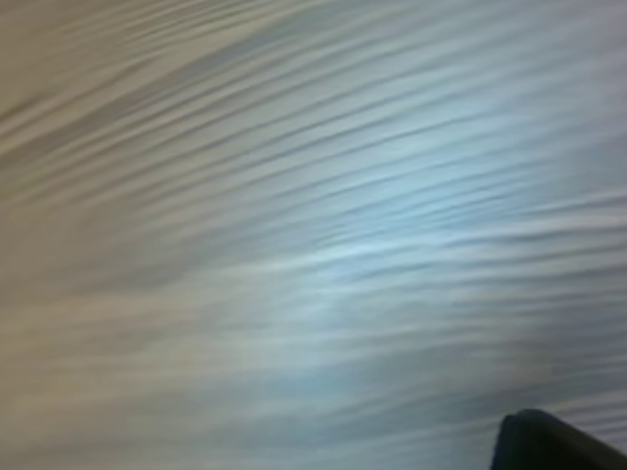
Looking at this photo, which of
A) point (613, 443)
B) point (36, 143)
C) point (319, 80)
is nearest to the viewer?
point (613, 443)

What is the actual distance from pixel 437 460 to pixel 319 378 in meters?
0.061

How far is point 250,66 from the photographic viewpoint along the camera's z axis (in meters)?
0.342

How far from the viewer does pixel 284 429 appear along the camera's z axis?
334 millimetres

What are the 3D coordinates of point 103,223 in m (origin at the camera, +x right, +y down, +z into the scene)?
(-0.112, -0.006, 0.354)

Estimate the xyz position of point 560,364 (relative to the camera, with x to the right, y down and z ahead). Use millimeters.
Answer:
(101, 53, 315)

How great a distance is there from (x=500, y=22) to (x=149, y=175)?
7.18 inches

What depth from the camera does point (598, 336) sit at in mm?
313

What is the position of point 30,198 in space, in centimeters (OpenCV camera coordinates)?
(-15.9, -2.0, 36.2)

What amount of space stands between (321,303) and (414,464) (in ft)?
0.266

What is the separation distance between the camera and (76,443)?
352 millimetres

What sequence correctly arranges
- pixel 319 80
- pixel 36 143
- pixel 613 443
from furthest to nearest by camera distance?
pixel 36 143, pixel 319 80, pixel 613 443

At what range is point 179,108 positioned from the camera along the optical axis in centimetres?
34.8

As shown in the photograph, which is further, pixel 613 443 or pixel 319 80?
pixel 319 80

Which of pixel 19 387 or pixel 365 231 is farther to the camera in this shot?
pixel 19 387

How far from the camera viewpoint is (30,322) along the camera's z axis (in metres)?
0.359

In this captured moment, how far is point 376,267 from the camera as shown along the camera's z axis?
0.329m

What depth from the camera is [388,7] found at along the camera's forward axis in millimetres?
331

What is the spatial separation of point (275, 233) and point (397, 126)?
0.076 metres

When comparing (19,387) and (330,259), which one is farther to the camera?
(19,387)

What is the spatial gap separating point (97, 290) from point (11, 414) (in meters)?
0.087

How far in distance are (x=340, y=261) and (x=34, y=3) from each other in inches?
8.99

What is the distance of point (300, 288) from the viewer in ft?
1.097
